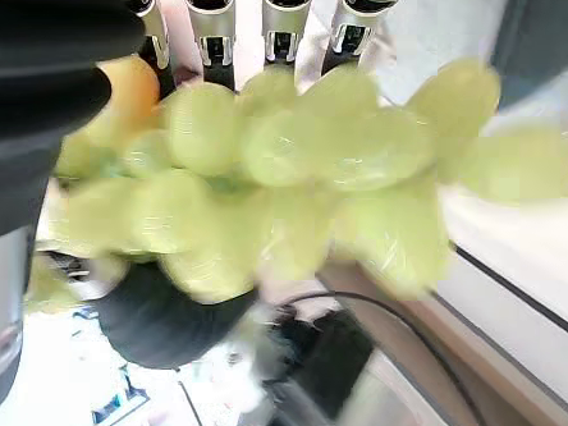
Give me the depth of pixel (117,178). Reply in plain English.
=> Pixel (117,178) sits 11.4 centimetres from the camera.
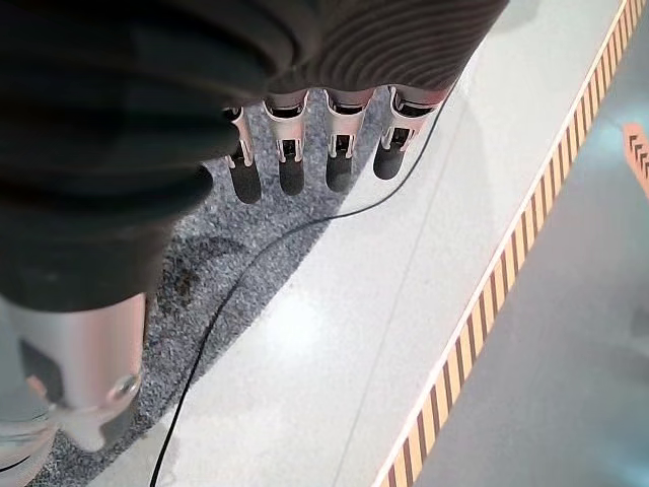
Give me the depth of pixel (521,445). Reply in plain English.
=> Pixel (521,445) sits 81.6 centimetres from the camera.
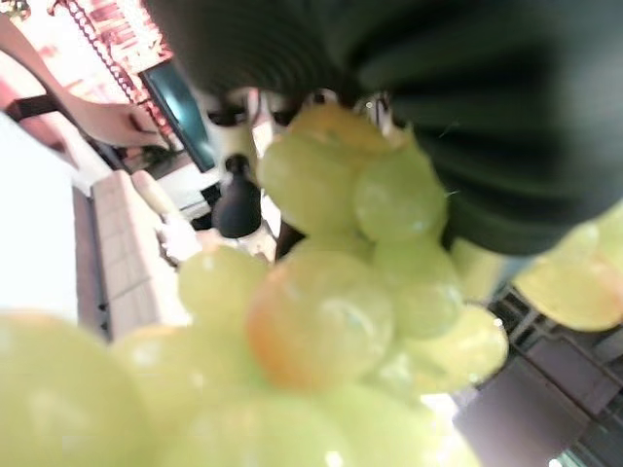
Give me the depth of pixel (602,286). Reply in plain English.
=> Pixel (602,286) sits 9.4 centimetres from the camera.
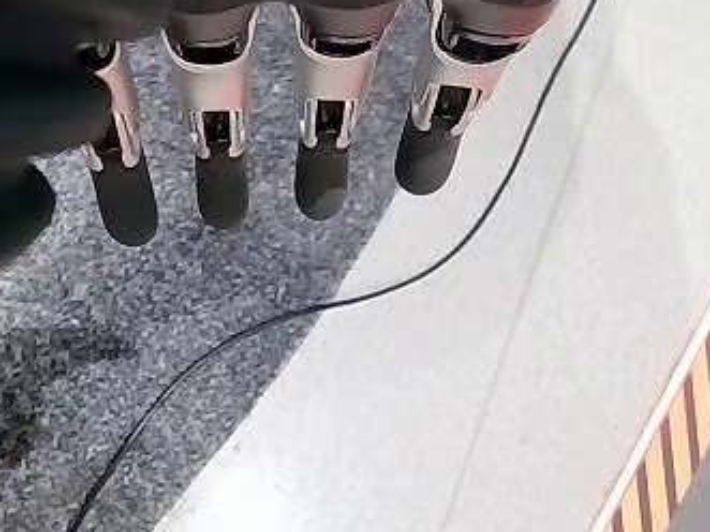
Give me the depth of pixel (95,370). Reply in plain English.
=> Pixel (95,370) sits 51.0 centimetres from the camera.
